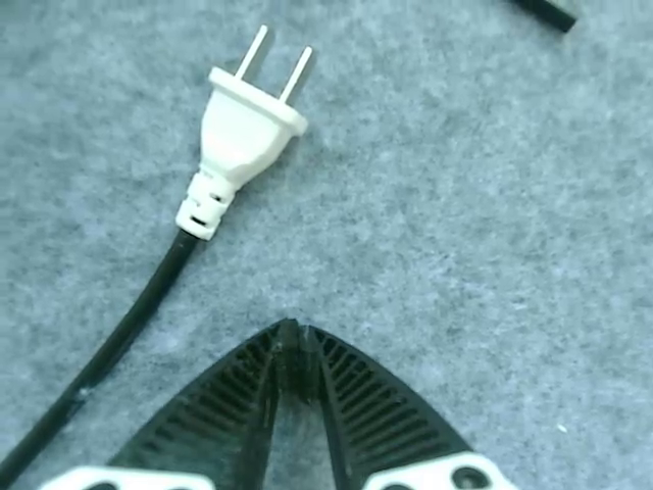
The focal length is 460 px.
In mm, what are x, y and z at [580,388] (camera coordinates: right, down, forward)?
(63, 37, 121)

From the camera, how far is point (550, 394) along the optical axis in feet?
0.397

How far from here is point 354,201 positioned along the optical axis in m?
0.121

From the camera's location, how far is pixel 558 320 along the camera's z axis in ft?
0.399

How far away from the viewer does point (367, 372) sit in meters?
0.100

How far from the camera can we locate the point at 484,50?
124 mm

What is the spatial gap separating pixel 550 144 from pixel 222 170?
86 mm

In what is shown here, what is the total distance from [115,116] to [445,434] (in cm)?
10.8

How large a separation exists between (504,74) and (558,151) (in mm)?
25

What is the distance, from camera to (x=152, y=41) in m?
0.120

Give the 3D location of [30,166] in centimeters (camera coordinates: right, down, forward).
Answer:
(-7.9, -2.0, 11.8)

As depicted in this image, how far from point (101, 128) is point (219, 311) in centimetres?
5.6

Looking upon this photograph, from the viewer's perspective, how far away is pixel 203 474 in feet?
0.250

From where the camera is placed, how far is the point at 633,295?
0.123m

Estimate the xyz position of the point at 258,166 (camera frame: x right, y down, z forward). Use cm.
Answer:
(-2.0, -1.9, 11.2)

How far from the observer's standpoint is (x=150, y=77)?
0.120m

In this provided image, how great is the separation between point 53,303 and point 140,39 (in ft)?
0.234
